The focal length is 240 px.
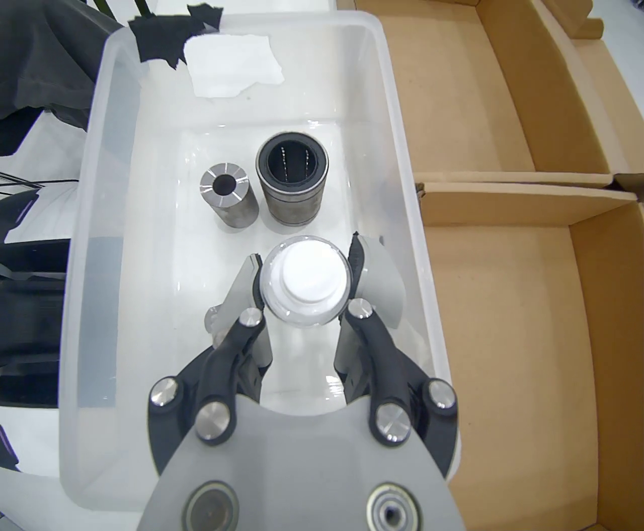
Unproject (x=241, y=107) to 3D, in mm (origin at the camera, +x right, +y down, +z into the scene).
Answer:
(-69, -145, 229)

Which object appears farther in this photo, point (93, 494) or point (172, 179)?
point (172, 179)

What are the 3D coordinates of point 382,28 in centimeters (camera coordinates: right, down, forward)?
(4.9, -16.3, 16.0)

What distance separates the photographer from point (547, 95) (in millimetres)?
227

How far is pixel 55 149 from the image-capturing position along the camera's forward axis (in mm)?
827

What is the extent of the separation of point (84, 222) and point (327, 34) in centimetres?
20.5

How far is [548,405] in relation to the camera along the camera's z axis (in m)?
0.203

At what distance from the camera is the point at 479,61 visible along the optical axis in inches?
10.91

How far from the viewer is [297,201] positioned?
6.81 inches

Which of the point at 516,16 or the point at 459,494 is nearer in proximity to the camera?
the point at 459,494

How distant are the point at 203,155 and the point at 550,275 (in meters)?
0.374

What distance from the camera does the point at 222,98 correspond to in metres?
0.217

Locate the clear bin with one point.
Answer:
(398, 125)

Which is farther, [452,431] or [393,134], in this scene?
[393,134]

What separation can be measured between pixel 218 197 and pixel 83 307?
0.346 ft

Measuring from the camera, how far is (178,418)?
0.064 m

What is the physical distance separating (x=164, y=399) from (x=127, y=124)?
0.640 feet

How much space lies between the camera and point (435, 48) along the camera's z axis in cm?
27.8
